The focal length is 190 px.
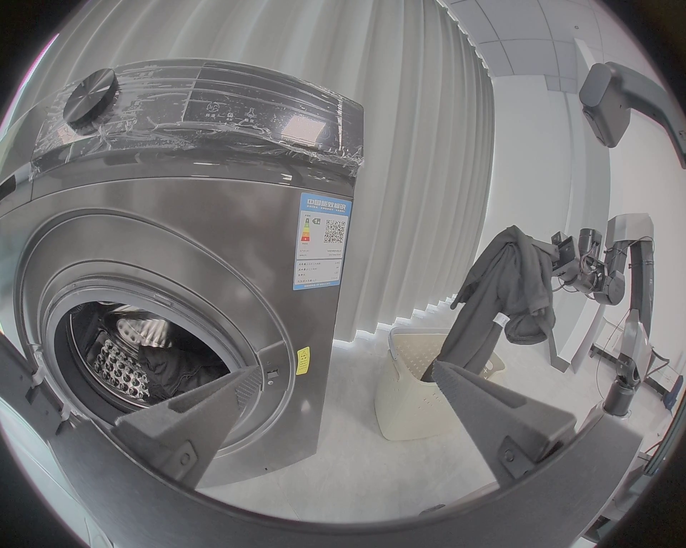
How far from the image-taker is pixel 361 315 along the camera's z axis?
107.5cm

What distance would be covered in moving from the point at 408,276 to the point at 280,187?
44.78 inches

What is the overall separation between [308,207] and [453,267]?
1786 mm

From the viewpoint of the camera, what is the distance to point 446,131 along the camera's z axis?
91.3cm

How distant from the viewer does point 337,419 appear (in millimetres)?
580

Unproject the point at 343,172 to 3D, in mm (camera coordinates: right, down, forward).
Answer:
(0, -112, 191)

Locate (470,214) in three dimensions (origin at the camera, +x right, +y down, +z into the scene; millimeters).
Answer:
(1187, -547, 1470)

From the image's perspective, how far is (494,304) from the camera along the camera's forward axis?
32.4cm

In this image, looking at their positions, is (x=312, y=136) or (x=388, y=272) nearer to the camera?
(x=312, y=136)

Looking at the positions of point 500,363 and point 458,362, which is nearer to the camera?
point 458,362

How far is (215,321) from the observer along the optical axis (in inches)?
7.10

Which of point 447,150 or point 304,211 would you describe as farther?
point 447,150

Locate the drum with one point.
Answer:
[143, 358]

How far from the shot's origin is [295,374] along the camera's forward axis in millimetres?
262

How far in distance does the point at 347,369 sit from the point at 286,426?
583mm

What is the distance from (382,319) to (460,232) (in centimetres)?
107.8

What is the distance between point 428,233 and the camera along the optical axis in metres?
1.15

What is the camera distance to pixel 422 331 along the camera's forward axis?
633 millimetres
